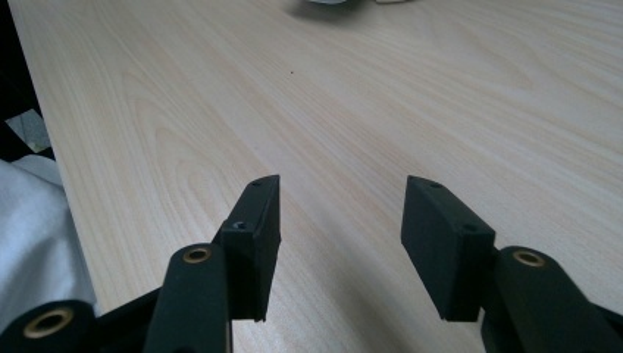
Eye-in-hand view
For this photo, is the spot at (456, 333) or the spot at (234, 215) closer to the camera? spot at (234, 215)
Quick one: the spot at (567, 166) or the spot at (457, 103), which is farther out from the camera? spot at (457, 103)
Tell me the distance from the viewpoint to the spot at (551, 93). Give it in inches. 6.3
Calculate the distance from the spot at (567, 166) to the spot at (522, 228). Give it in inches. 1.5
